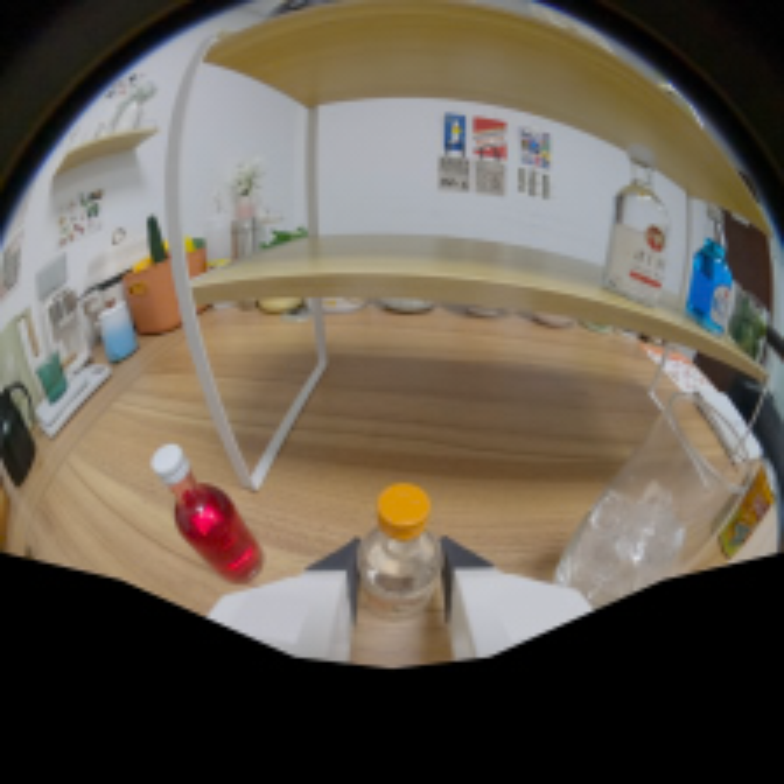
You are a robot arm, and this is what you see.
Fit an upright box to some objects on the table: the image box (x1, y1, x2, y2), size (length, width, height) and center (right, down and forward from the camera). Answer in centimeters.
1. red bottle with white cap: [150, 444, 262, 584], [3.1, 3.0, 9.8], [-9.4, 7.4, 12.9] cm

